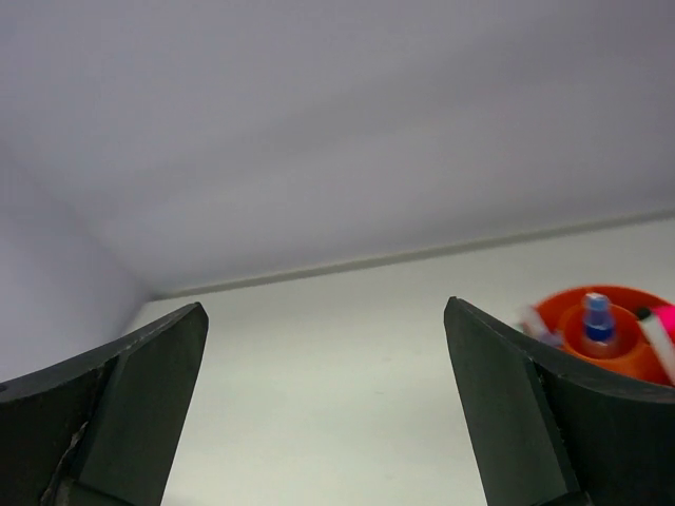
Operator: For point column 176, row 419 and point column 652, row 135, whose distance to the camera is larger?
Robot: point column 652, row 135
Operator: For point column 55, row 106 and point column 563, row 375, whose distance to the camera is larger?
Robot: point column 55, row 106
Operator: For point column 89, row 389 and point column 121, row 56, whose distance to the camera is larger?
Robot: point column 121, row 56
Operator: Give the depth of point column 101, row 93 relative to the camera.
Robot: 64.5 centimetres
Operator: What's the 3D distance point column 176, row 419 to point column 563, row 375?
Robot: 10.4 centimetres
